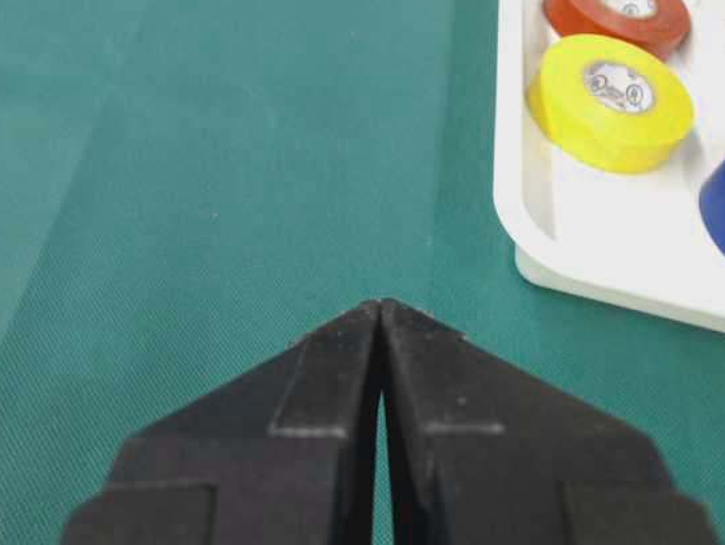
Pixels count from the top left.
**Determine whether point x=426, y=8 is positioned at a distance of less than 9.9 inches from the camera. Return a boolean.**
False

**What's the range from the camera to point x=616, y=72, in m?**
0.424 metres.

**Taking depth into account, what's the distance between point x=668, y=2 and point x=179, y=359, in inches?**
13.9 inches

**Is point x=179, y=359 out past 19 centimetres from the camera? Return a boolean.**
True

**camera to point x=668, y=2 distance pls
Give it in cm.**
Maybe 48.6 centimetres.

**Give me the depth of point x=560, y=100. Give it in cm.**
It's about 40.5 centimetres away.

